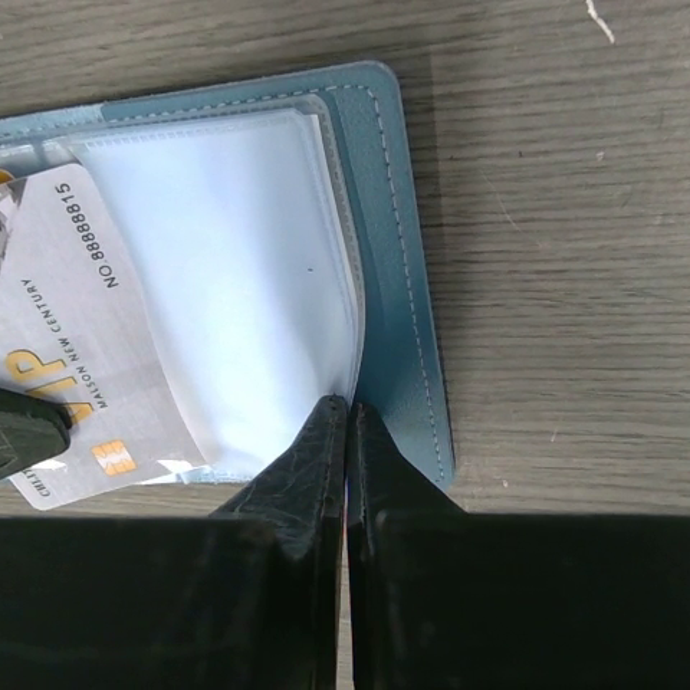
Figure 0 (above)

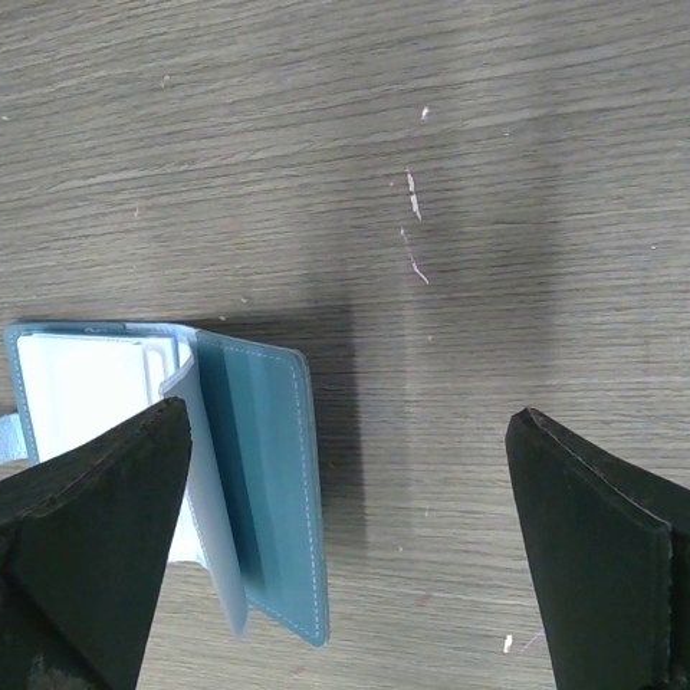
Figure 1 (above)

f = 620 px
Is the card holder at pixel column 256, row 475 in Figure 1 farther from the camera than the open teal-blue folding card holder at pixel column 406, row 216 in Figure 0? Yes.
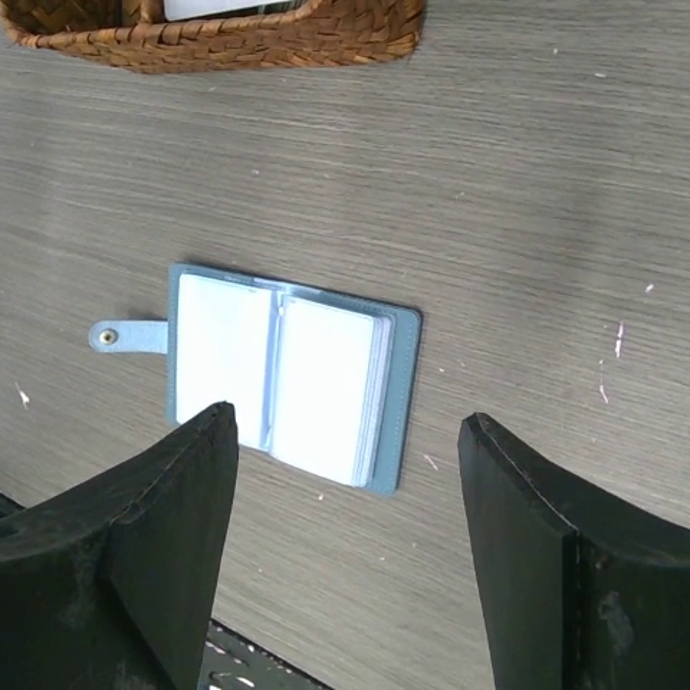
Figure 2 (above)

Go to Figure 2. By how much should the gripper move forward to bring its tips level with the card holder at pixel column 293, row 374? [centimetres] Roughly 12.5 centimetres.
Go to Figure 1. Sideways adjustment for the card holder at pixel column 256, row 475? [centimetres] Left by 3.1 centimetres.
